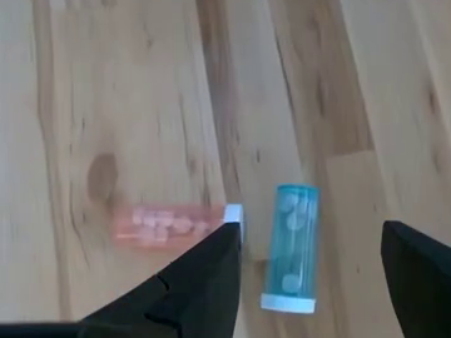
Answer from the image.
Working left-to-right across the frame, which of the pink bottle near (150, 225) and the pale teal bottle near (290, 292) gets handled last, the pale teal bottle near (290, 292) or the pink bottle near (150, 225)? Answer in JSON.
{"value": "the pale teal bottle"}
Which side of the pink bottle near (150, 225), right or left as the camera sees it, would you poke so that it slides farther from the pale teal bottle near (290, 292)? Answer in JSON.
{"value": "right"}
